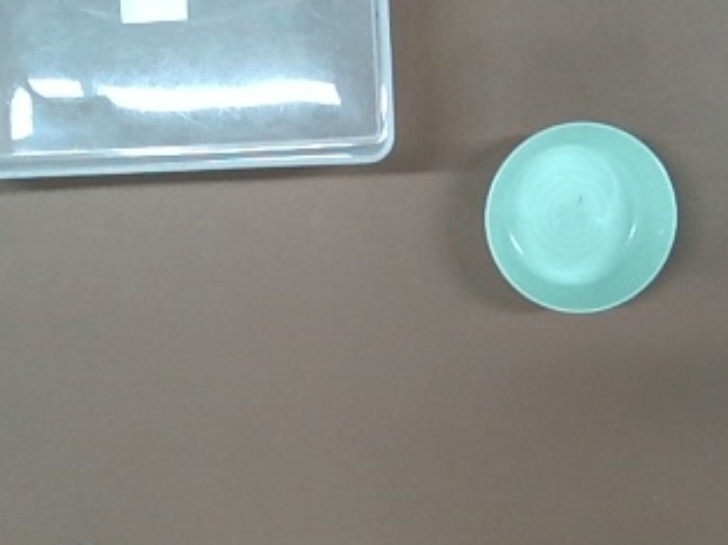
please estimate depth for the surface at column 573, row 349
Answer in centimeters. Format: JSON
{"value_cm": 61.0}
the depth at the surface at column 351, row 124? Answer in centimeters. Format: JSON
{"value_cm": 60.6}
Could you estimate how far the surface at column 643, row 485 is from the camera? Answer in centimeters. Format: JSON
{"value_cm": 61.6}
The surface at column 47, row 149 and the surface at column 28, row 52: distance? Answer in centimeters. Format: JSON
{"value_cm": 6.6}
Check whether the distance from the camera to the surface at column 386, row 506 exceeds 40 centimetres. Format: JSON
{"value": true}
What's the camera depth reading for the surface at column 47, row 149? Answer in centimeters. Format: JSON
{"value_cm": 63.0}
